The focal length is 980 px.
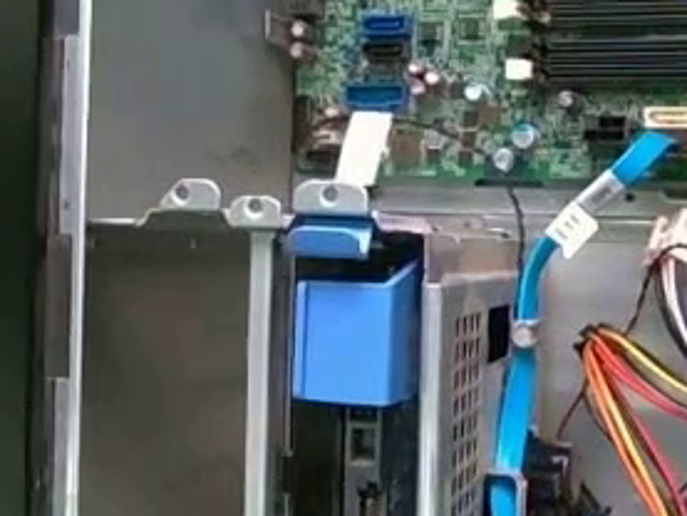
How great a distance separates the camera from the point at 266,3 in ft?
1.163

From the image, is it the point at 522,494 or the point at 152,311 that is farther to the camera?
the point at 152,311

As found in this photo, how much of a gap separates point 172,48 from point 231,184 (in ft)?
0.175

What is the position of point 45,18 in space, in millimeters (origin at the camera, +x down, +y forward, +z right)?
(-53, 226, -65)

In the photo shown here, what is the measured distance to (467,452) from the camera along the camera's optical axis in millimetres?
244

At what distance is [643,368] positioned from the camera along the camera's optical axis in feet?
0.897

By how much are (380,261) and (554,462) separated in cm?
13.2

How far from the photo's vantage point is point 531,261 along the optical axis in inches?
11.32

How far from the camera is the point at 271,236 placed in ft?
0.735

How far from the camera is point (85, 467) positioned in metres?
0.266

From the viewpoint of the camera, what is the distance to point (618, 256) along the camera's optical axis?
33.5 centimetres

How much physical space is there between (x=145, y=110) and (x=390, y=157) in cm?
9.6

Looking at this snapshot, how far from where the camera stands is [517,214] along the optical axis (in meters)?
0.338

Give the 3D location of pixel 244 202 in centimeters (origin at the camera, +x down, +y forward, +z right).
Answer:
(-1.2, 22.2, -2.1)

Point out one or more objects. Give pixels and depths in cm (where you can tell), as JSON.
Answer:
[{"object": "flat blue data cable", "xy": [517, 403]}, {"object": "disk", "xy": [348, 499], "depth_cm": 21.9}]

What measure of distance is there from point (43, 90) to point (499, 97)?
0.168 meters

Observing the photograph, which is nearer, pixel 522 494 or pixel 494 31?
pixel 522 494

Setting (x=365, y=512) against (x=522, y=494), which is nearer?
(x=365, y=512)
